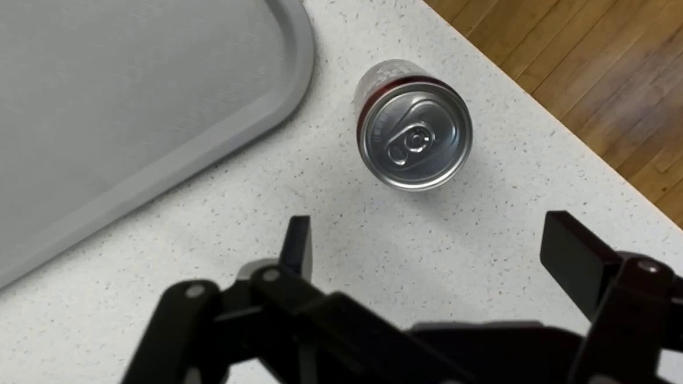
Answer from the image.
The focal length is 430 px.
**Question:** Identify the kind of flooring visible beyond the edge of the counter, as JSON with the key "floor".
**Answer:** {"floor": "wooden planks"}

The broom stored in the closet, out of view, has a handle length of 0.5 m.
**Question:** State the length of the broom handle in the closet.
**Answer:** 0.5 m

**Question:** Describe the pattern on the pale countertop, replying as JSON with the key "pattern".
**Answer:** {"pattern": "small dark speckles"}

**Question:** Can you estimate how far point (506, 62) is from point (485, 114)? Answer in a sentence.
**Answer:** The vector from point (485, 114) to point (506, 62) has a length of 859 mm.

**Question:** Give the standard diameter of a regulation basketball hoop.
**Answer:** A regulation basketball hoop is 18 inches (about 46 cm) in diameter.

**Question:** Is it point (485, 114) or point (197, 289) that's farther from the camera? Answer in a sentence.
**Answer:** Out of point (485, 114) and point (197, 289), the one further from the camera is point (485, 114).

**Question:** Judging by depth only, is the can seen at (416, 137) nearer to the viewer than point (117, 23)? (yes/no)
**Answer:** Yes

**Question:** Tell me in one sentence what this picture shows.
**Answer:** A drink can stands on a speckled white surface near a gray tray, with a black gripper at the bottom of the view and a wooden floor in the top right corner.

